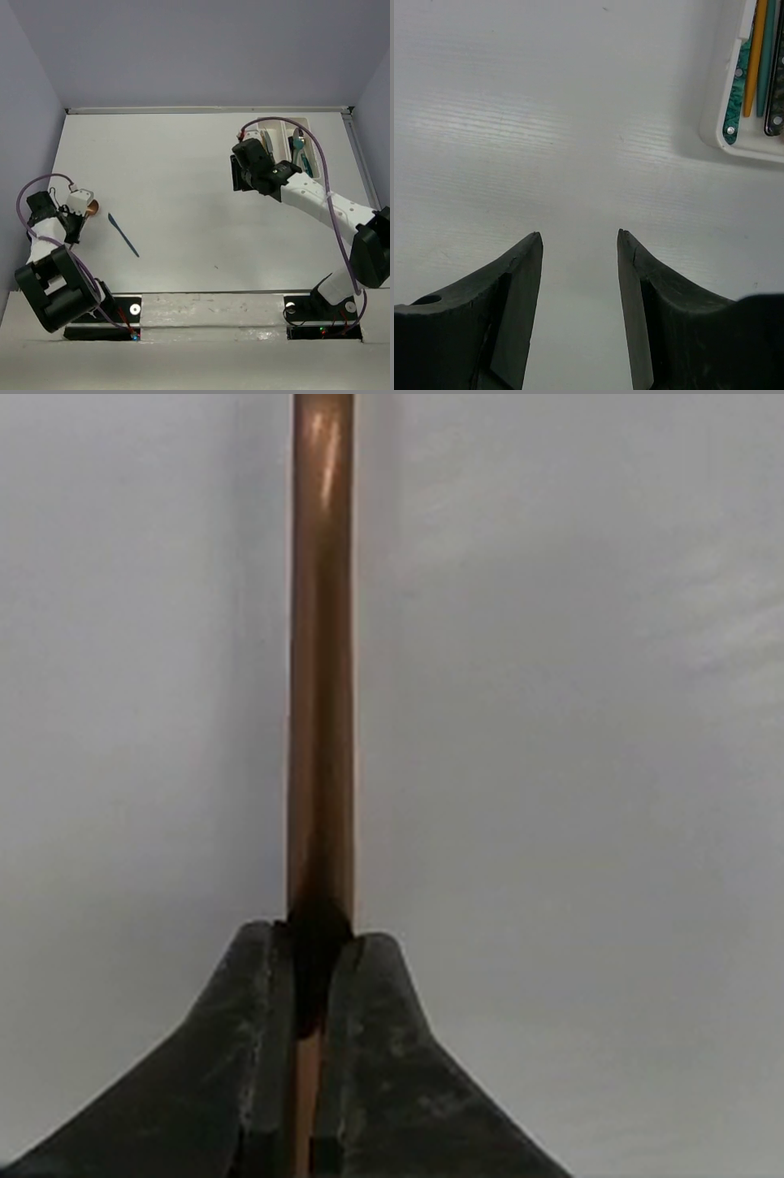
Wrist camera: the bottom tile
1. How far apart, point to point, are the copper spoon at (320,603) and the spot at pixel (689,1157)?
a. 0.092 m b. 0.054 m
a
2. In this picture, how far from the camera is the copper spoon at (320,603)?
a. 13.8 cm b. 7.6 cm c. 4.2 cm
a
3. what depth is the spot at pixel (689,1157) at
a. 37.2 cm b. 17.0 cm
b
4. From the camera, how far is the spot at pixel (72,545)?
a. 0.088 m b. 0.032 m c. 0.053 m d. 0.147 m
d
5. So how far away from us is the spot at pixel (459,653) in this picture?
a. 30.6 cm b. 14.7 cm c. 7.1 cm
b
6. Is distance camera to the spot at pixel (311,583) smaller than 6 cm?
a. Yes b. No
b
